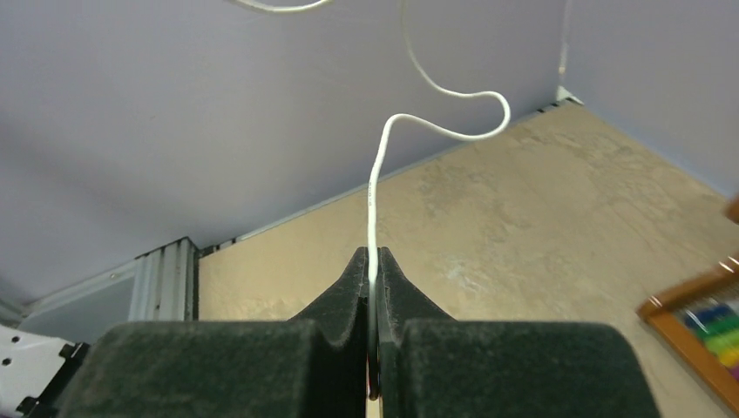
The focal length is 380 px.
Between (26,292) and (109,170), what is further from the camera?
(26,292)

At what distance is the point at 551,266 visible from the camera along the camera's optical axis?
467mm

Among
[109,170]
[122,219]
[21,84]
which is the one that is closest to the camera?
[21,84]

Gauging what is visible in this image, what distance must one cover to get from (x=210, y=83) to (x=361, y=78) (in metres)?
0.21

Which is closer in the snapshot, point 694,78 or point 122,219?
point 694,78

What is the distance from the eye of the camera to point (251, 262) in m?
0.60

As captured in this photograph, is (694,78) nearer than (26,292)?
Yes

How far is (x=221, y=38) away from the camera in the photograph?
18.95 inches

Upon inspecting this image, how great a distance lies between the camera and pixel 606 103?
616 mm

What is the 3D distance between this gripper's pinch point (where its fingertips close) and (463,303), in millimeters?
343

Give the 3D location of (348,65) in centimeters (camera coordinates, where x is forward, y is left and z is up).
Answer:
(55.9, 4.2, 22.1)

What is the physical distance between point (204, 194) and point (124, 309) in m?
0.21

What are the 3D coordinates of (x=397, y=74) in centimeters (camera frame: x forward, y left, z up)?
(59.3, -3.3, 22.1)

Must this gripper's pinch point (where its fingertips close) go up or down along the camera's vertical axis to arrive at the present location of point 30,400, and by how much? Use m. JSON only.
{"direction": "down", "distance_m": 0.142}

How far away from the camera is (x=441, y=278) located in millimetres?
493

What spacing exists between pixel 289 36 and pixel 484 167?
35.0 cm

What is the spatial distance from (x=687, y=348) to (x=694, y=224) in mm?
186

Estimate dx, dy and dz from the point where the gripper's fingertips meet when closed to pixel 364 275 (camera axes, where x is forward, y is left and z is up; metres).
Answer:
(-0.040, 0.002, -0.002)

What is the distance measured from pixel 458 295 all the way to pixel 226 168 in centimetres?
40.7

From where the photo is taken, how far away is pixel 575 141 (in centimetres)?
60.2

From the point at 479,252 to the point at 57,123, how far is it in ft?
1.89

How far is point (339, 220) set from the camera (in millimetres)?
610

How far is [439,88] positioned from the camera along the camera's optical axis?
24.65 inches

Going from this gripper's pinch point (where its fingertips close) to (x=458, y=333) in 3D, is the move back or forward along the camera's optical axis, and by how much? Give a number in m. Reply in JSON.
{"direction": "back", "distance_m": 0.116}

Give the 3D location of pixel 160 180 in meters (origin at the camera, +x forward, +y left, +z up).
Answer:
(0.581, 0.334, 0.053)

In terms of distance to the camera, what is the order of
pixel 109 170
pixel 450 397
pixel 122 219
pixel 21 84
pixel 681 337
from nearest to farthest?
pixel 450 397 → pixel 681 337 → pixel 21 84 → pixel 109 170 → pixel 122 219

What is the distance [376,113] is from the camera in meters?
0.63
